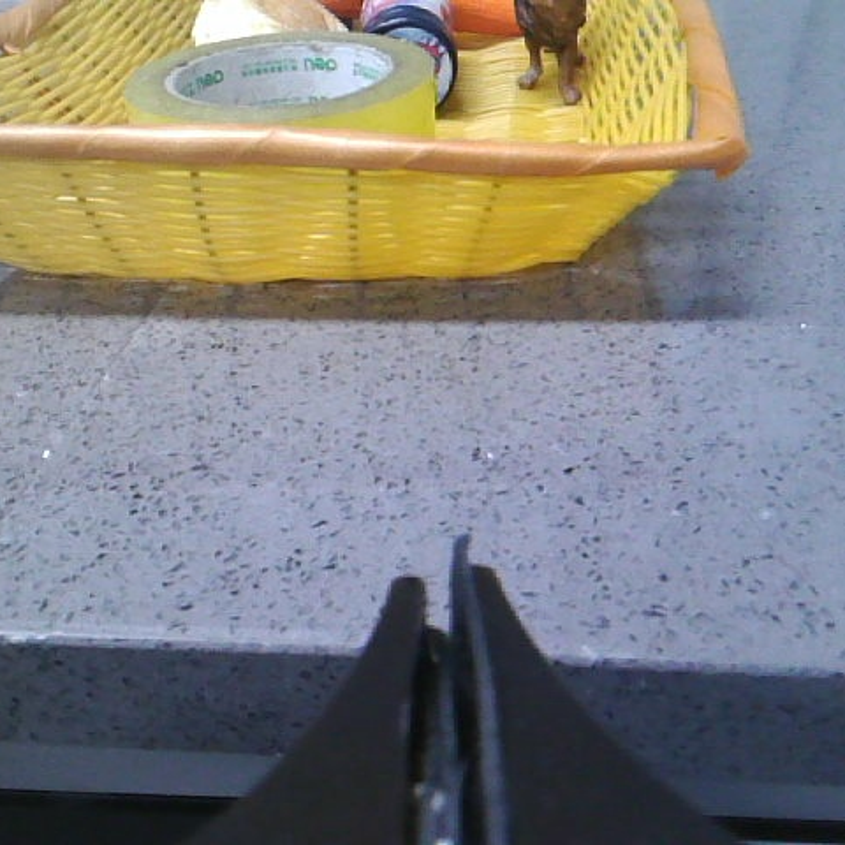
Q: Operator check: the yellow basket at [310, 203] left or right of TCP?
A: The yellow basket at [310, 203]? left.
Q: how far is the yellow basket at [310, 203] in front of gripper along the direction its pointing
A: 172mm in the pointing direction.
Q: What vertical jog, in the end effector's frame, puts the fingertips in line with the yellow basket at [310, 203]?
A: Shift 35mm up.
